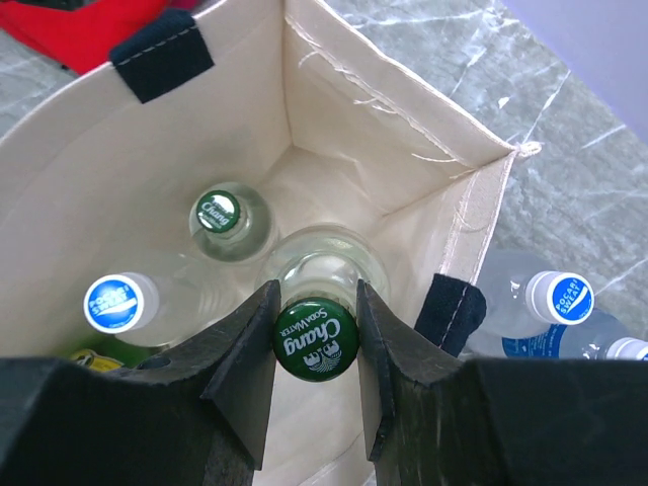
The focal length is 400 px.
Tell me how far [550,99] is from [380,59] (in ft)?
1.249

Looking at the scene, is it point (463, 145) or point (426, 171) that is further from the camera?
point (426, 171)

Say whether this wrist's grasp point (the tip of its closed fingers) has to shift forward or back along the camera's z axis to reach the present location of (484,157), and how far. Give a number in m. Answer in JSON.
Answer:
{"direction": "forward", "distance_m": 0.027}

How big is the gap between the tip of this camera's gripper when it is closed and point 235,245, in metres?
0.147

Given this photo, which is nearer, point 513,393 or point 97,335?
point 513,393

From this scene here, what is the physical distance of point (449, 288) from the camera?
0.555 ft

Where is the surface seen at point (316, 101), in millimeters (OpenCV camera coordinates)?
(-10, -92, 262)

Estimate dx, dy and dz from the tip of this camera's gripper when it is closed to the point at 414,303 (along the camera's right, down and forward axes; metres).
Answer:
(0.045, 0.012, 0.041)

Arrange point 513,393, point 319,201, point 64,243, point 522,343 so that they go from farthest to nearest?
point 319,201, point 522,343, point 64,243, point 513,393

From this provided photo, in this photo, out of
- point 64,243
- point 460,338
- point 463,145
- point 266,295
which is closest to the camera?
point 266,295

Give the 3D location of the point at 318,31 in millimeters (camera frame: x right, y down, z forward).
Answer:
(-6, -97, 184)

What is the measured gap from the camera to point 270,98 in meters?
0.271

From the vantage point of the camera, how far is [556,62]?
18.28 inches

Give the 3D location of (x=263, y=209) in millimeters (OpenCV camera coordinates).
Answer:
(-51, -24, 298)

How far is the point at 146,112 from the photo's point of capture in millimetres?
190

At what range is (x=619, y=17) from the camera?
39.3cm

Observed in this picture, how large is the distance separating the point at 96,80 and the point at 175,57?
33mm

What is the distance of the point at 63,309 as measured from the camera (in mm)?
245

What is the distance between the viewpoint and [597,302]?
447 mm

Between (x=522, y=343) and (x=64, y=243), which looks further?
(x=522, y=343)

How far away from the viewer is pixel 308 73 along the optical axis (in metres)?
0.219

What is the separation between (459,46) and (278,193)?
27.0 centimetres

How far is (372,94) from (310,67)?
0.131 ft

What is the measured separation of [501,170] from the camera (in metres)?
0.168

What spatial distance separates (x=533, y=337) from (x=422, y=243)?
0.470ft

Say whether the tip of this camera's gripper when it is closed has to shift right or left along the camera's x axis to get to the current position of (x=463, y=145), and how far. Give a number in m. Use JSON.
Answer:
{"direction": "right", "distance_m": 0.065}

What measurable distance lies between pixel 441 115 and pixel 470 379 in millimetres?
161
